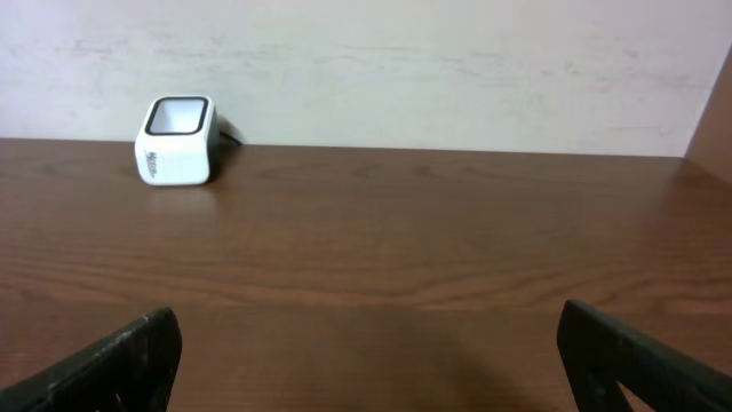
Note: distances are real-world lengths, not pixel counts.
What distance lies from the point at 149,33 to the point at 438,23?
0.41 m

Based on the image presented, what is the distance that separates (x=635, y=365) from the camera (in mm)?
69

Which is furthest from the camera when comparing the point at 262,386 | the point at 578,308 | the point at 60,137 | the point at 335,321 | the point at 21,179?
the point at 60,137

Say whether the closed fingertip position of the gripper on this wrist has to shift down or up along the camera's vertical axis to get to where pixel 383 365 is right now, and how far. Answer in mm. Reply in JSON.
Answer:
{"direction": "down", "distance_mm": 82}

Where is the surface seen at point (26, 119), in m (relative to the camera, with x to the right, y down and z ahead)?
(-0.539, -0.136, 0.590)

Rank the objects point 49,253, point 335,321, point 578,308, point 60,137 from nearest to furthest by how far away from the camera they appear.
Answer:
point 578,308, point 335,321, point 49,253, point 60,137

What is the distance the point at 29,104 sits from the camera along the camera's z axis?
57.8cm

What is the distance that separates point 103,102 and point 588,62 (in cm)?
74.1

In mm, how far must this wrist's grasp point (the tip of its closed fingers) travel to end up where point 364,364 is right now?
193

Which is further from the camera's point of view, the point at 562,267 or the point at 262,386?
the point at 562,267

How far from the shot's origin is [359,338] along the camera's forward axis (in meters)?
0.29

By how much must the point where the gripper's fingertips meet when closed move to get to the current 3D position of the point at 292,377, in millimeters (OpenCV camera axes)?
(-49, 86, 165)

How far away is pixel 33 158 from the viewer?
1.789ft

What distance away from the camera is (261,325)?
29.7 centimetres

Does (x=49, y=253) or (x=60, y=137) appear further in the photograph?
(x=60, y=137)

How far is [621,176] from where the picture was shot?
547 millimetres

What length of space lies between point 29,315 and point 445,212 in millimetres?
410

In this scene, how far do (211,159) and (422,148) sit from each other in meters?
0.33

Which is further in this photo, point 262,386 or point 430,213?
point 430,213

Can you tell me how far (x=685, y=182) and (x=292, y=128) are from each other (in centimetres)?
59.7

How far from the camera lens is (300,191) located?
483mm

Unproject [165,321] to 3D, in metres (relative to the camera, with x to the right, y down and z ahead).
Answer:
(-0.047, 0.028, 0.088)

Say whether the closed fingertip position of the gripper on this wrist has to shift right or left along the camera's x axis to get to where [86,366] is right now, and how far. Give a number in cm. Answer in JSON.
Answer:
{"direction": "left", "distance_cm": 5.0}

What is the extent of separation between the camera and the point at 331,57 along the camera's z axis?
54.1 cm

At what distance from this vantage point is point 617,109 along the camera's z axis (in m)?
0.58

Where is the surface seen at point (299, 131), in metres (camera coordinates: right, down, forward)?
(-0.102, -0.118, 0.599)

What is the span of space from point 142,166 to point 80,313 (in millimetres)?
217
